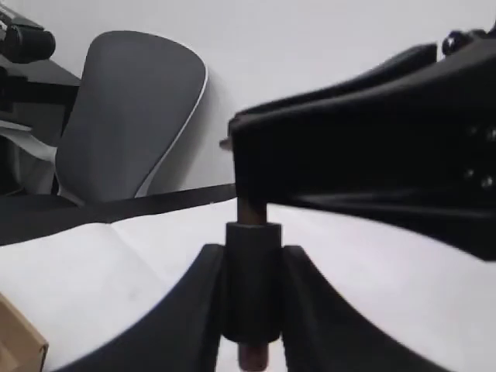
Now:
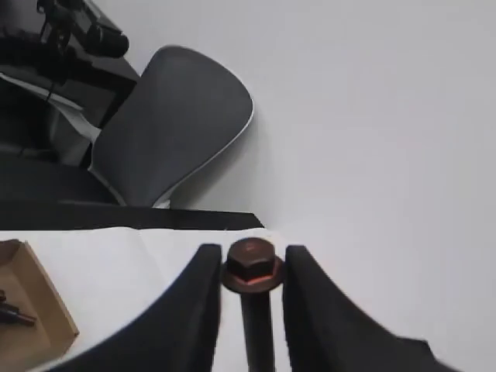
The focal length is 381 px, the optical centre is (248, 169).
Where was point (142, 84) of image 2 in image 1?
[84, 85]
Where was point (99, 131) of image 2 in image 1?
[56, 148]
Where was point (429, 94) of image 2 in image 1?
out of view
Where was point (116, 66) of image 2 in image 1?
[53, 74]
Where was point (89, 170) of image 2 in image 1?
[59, 194]
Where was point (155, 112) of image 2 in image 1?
[106, 108]
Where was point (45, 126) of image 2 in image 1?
[7, 167]
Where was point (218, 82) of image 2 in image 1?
[163, 56]
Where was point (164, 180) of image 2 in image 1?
[135, 174]
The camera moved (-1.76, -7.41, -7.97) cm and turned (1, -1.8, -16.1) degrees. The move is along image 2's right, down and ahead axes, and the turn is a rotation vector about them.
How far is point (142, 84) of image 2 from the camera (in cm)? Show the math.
In image 1: (84, 85)
Lens distortion: small
Without the rotation = (84, 85) rotated by (-1, 1.8, 16.1) degrees = (127, 53)
Disparity in y = 53 − 84 = -31 px
Pixels from centre = 53 − 169 = -116 px
Depth = (focal length × move down − pixels from centre × move ahead) ÷ disparity = (381 × (-7.41) − (-116) × (-7.97)) ÷ (-31) = (-2823.21 − 924.52) ÷ (-31) = -3747.73 ÷ (-31) = 120.9 cm
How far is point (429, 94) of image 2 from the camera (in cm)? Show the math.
In image 1: out of view, so can't triangulate
Depth ≈ 75.2 cm
